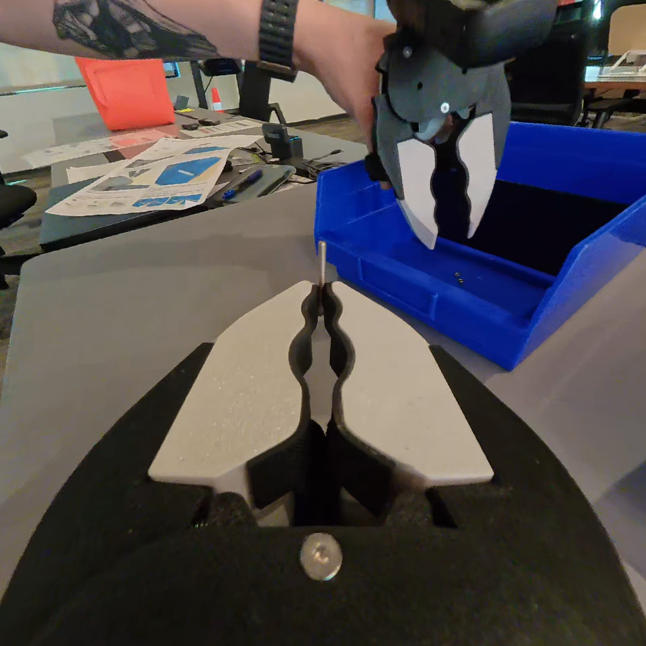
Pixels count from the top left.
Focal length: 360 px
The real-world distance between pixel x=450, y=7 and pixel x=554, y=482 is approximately 19 cm.
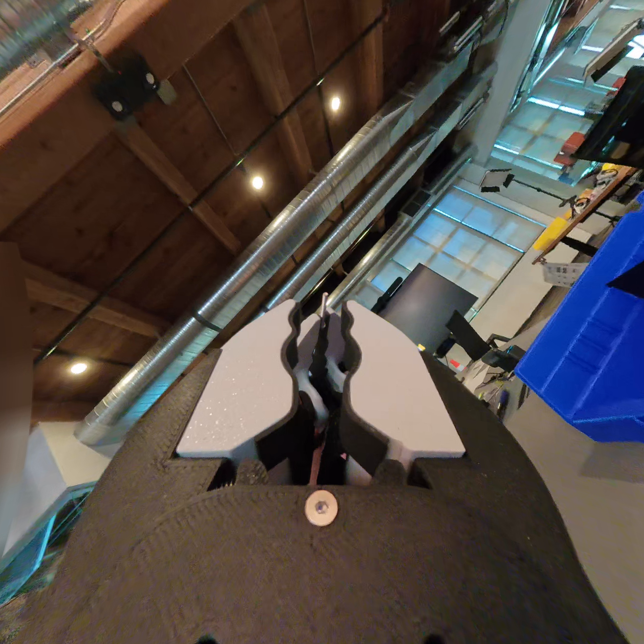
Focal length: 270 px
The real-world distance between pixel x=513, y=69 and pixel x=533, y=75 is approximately 87 cm.
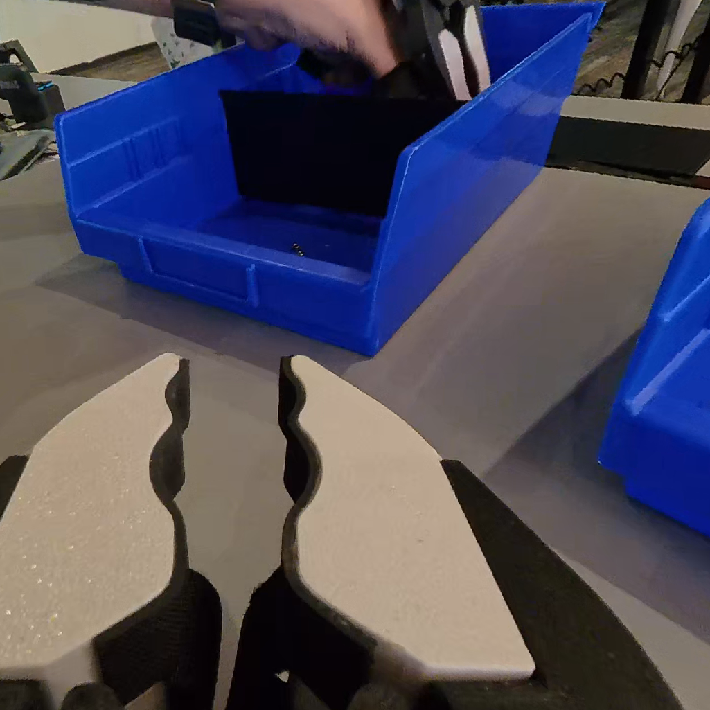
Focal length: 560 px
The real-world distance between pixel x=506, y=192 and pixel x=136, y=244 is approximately 23 cm.
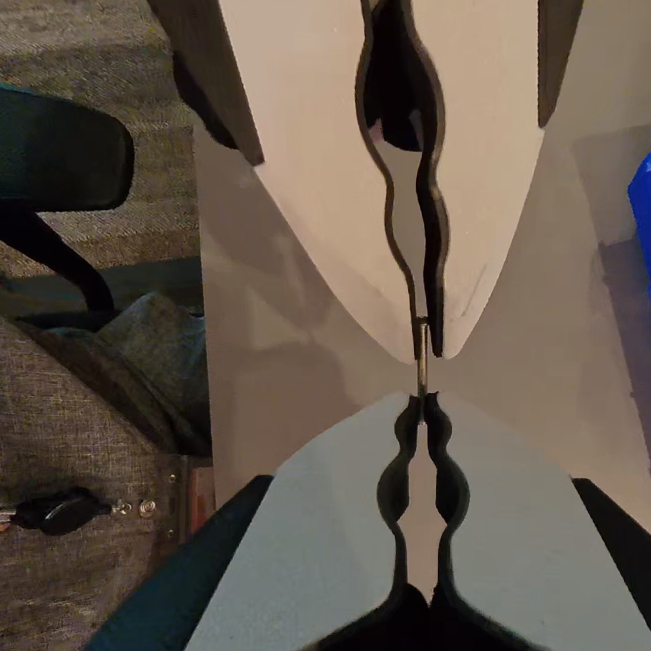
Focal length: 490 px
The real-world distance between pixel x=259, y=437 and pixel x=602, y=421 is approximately 22 cm.
